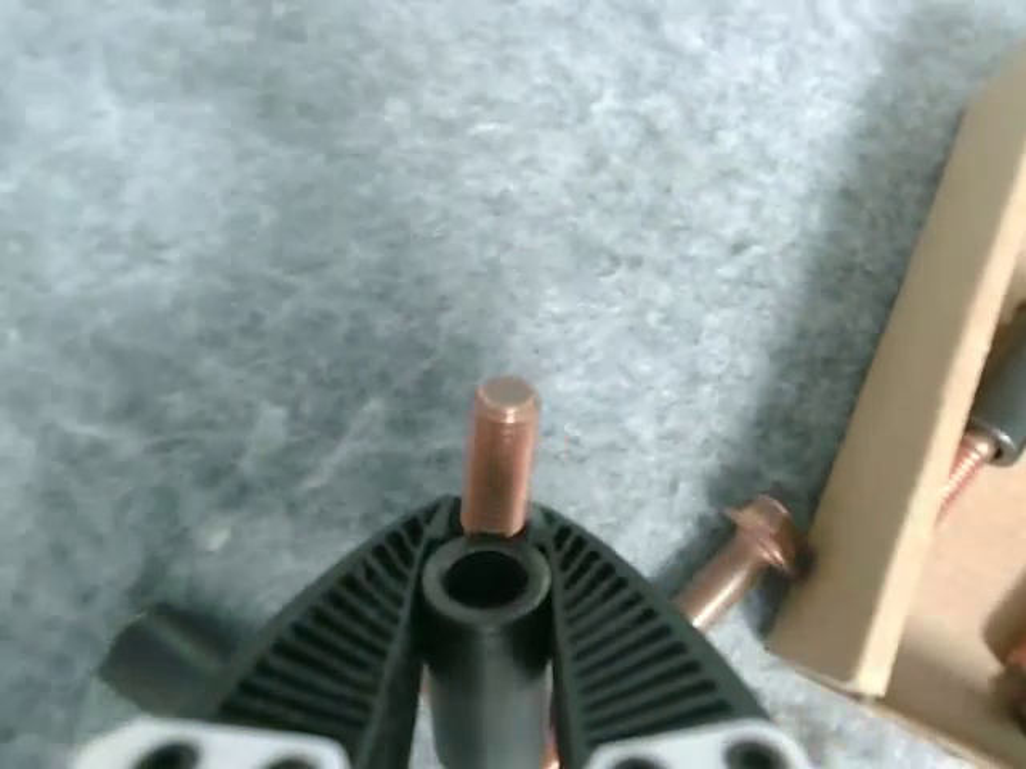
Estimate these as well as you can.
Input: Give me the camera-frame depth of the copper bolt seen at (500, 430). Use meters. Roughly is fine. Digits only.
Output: 0.10
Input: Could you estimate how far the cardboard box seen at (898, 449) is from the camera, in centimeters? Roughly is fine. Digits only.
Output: 14
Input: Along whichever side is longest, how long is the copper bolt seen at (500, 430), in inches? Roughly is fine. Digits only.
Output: 1
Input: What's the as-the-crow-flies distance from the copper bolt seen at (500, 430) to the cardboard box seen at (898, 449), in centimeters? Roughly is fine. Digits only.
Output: 9
